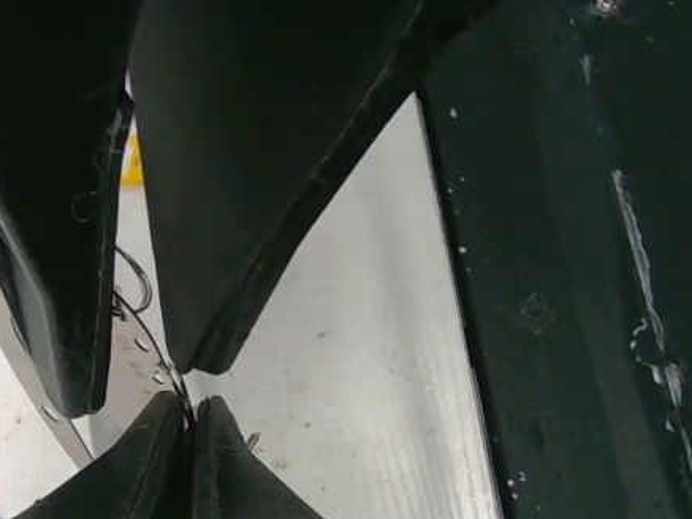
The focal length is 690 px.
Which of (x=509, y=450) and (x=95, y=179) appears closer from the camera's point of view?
(x=95, y=179)

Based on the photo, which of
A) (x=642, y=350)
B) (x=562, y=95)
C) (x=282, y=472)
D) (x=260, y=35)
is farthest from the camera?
(x=562, y=95)

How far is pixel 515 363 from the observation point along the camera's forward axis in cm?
26.4

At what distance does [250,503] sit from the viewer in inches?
3.08

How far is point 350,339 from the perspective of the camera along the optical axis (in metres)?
0.262

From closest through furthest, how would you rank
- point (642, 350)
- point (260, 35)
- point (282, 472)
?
point (260, 35), point (282, 472), point (642, 350)

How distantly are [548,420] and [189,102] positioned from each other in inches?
7.68

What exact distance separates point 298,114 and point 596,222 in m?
0.215

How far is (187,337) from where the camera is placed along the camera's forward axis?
0.129 m

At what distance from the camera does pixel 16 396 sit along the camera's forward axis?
248mm

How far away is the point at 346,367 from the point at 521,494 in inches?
2.96

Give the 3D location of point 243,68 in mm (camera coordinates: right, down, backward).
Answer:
(-15, -27, -97)

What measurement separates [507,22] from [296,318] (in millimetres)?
151

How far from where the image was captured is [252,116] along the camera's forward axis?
9.8 cm

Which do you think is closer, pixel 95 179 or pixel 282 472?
pixel 95 179

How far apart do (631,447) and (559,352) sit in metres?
0.040

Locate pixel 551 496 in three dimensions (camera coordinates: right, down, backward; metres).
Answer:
(0.071, 0.083, -0.250)

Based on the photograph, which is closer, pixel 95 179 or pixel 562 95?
pixel 95 179

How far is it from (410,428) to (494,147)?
115mm

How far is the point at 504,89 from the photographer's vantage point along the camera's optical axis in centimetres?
29.5

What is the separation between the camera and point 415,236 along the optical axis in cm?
27.6

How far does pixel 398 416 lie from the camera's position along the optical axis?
0.837ft

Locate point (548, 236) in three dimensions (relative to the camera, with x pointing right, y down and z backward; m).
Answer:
(0.075, -0.008, -0.278)
